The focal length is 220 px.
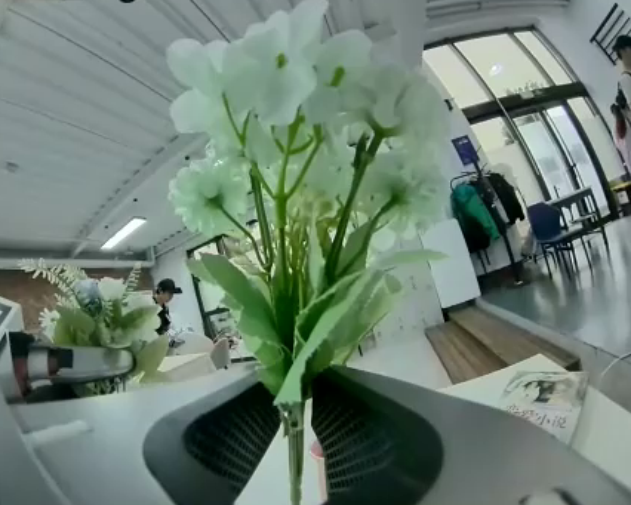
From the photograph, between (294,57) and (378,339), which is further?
(378,339)

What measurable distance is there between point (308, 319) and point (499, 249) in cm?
342.7

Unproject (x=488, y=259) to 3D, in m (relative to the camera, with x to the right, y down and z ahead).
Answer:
(2.271, 0.089, 2.569)

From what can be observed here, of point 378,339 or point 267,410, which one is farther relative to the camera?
point 378,339

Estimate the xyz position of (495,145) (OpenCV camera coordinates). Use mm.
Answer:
(2848, -1674, 2838)

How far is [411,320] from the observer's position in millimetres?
2655

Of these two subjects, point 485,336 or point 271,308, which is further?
point 485,336

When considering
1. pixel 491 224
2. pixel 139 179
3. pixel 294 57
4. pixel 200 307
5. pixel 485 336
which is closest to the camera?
pixel 294 57

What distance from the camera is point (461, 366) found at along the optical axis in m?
1.46

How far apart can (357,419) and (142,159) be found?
296.3 centimetres

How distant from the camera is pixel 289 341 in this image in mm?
98

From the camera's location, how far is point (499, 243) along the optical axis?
2.50m

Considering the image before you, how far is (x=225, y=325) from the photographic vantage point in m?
3.67

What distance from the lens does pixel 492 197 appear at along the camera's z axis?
96.58 inches

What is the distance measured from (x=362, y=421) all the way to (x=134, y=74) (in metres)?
2.23

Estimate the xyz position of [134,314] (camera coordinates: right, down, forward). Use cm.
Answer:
(-19.2, 6.6, 19.1)

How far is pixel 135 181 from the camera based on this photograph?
214.2cm

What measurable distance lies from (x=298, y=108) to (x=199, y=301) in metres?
4.35

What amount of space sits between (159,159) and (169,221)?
5.873ft

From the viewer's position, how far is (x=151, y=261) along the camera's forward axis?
13.067ft

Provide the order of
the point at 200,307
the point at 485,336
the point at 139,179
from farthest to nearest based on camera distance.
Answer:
the point at 200,307
the point at 139,179
the point at 485,336

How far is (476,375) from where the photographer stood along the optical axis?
1.26 m

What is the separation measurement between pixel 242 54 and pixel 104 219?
12.252 ft
